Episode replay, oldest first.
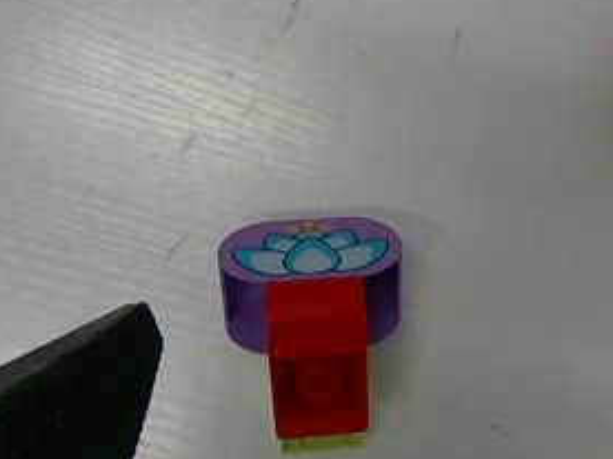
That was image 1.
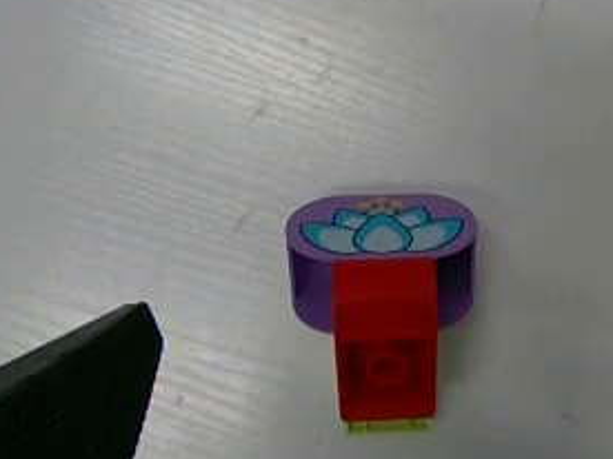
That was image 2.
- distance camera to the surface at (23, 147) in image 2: 333 mm.
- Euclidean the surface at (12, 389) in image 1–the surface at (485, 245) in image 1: 253 mm.
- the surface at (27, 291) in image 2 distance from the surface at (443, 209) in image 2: 156 mm.
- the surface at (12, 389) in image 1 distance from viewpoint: 111 mm.
